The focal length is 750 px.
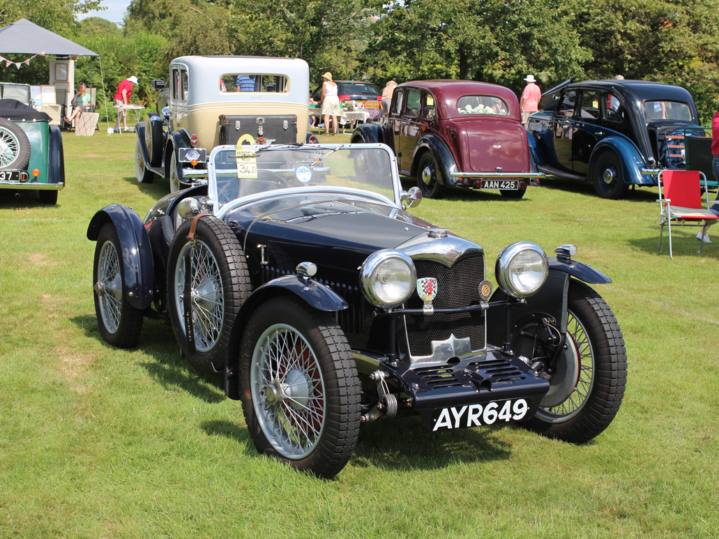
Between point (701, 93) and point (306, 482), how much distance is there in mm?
28408

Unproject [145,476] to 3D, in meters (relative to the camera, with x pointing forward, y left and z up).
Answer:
(3.55, 1.02, -0.98)

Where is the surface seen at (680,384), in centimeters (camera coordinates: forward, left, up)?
(495, -210, -75)

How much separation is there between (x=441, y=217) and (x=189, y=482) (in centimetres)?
811

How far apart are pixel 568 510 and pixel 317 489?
112 cm

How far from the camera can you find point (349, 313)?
3963 millimetres

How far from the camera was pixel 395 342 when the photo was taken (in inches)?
145

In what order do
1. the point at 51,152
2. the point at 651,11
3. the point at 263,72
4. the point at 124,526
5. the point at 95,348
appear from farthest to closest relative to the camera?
the point at 651,11, the point at 263,72, the point at 51,152, the point at 95,348, the point at 124,526

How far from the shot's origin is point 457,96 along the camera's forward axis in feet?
43.1

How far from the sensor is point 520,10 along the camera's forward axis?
87.6 feet

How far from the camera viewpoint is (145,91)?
33456 mm

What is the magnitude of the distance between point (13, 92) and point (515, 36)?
17047 mm

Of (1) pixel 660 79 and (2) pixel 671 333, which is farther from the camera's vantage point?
(1) pixel 660 79

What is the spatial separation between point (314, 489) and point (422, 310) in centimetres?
97

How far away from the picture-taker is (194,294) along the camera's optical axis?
4693mm

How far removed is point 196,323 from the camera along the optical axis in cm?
473

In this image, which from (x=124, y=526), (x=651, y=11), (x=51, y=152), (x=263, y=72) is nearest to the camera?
(x=124, y=526)

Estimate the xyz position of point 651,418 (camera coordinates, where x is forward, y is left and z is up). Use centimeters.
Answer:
(443, -171, -87)

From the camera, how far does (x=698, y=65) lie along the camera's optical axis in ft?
92.9

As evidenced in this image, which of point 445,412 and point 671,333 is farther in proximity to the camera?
point 671,333

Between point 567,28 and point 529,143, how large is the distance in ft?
47.4

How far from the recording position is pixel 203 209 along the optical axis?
4.93 metres

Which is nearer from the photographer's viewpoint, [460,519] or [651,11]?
[460,519]
